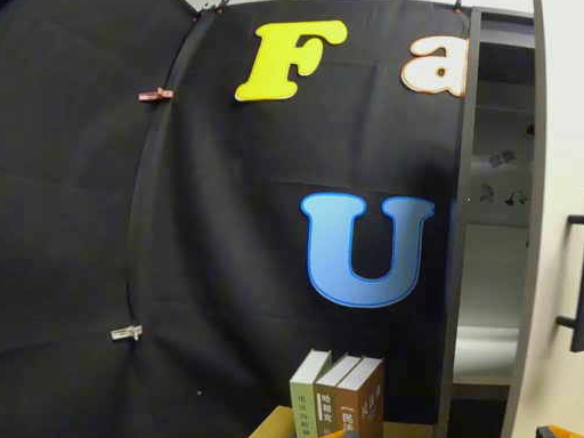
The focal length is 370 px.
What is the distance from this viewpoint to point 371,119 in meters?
0.932

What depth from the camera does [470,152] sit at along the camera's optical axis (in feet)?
1.425

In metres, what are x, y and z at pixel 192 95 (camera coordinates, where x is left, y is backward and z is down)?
(0.321, -0.986, -0.398)

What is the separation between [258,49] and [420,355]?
109.5 cm

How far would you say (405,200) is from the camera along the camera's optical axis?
893 millimetres

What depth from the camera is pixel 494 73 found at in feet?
2.153

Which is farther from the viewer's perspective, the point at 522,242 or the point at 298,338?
the point at 298,338

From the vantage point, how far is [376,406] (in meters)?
0.616

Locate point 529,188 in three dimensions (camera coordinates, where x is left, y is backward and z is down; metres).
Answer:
(-0.544, -0.720, -0.097)

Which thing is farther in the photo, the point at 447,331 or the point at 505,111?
the point at 505,111

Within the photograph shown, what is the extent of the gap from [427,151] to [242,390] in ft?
2.913

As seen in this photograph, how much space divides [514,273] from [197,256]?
30.82 inches

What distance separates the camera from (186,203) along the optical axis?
958mm

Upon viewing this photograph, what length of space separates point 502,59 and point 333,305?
747 mm

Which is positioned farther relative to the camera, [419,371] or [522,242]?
[419,371]

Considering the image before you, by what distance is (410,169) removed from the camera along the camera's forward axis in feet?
2.947

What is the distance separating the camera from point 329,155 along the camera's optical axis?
37.17 inches

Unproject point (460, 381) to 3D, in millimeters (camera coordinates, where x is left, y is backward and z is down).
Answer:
(-220, -419, 259)

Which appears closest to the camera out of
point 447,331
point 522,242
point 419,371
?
point 447,331

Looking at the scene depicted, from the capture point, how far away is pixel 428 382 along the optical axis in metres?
0.826

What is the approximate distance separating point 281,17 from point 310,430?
4.014ft

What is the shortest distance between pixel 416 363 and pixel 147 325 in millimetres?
749

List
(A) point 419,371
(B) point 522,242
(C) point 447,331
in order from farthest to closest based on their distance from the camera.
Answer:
(A) point 419,371 > (B) point 522,242 > (C) point 447,331
